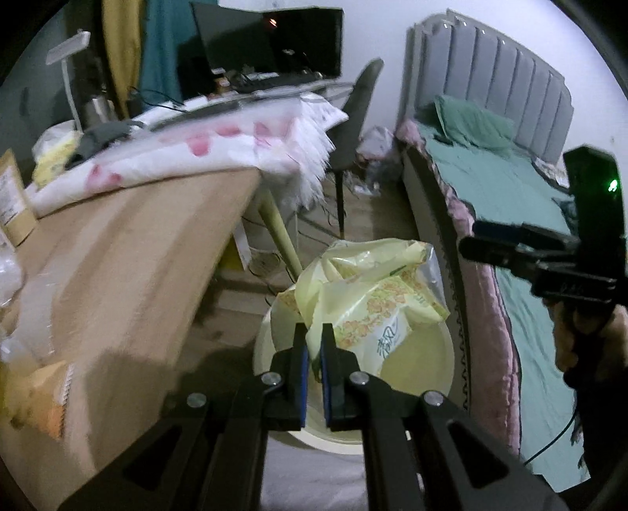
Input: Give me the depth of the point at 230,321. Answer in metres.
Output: It's 0.916 m away.
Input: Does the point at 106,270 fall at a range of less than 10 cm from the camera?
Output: no
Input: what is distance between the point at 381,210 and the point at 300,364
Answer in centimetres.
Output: Estimated: 139.6 cm.
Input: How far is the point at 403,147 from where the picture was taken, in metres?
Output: Roughly 1.280 m.
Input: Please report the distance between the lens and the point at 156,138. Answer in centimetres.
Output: It's 22.5 cm away.
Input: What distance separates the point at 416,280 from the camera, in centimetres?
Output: 15.2 cm, roughly.
